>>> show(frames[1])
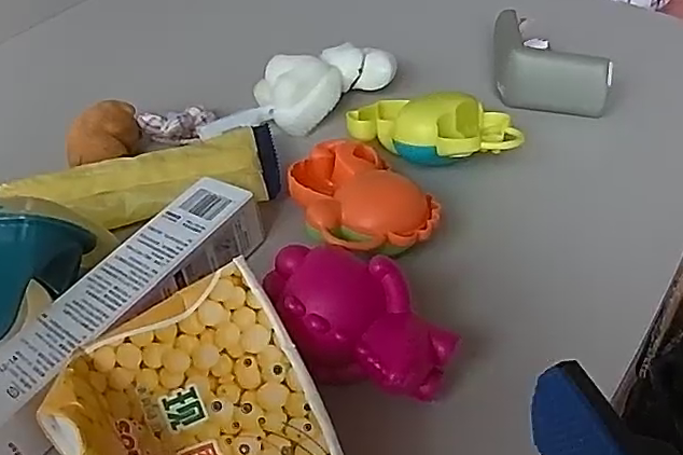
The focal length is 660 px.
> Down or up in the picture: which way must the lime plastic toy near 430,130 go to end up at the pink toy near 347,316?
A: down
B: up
A
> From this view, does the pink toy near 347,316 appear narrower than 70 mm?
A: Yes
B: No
A
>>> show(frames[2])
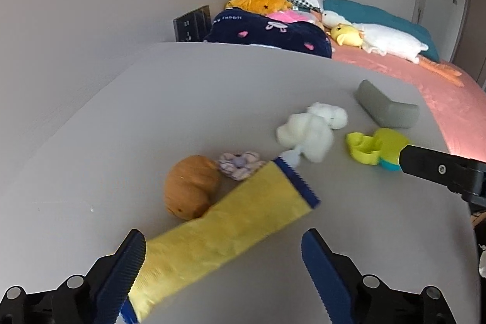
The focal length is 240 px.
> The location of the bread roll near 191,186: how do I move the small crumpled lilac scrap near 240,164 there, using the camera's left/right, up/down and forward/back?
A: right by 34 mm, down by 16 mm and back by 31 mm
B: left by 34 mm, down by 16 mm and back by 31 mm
B
